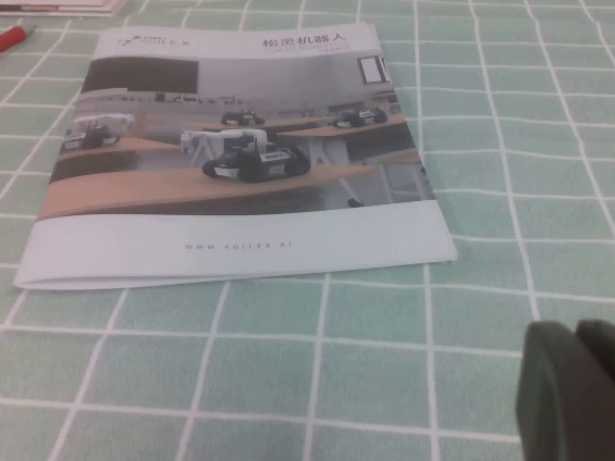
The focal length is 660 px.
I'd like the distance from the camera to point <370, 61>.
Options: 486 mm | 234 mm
486 mm
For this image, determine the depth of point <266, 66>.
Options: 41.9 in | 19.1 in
19.1 in
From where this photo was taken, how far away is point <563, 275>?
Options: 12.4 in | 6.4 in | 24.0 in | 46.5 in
12.4 in
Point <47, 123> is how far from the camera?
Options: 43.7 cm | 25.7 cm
43.7 cm
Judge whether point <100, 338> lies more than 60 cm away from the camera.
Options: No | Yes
No
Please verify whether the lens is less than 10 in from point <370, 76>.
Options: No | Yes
No
